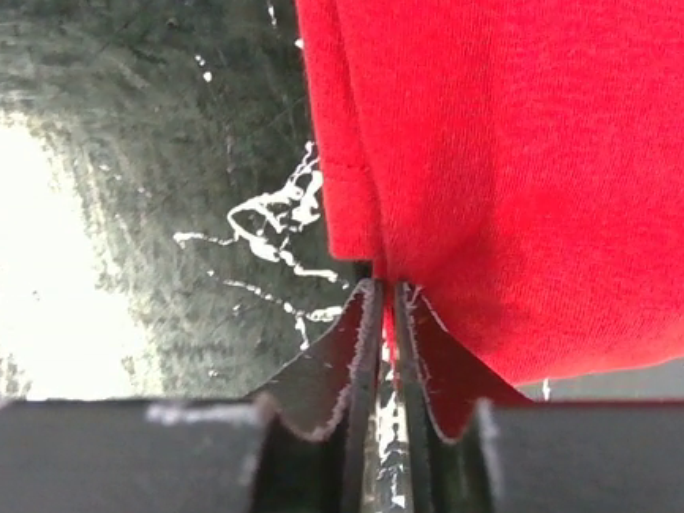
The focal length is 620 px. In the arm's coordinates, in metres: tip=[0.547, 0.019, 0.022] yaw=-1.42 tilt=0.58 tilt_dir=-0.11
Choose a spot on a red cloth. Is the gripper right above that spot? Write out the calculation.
Red cloth: at (599, 51)
Where the gripper would land: (386, 295)
Error right in the picture ≈ 0.044 m
Error up in the picture ≈ 0.057 m
Picture right, in the arm's axes = (cos(yaw), sin(yaw)) = (cos(-1.42), sin(-1.42)) = (0.150, -0.989)
Picture up, in the arm's axes = (-sin(yaw), cos(yaw)) = (0.989, 0.150)
Move = error right * picture right + error up * picture up = 0.044 * (0.150, -0.989) + 0.057 * (0.989, 0.150) = (0.063, -0.035) m
Target = tip + move = (0.547, 0.019) + (0.063, -0.035) = (0.610, -0.016) m
Length of the move = sqrt(0.063^2 + (-0.035)^2) = 0.072 m
Lined up (within 0.02 m)? 0.072 >= 0.02, so no
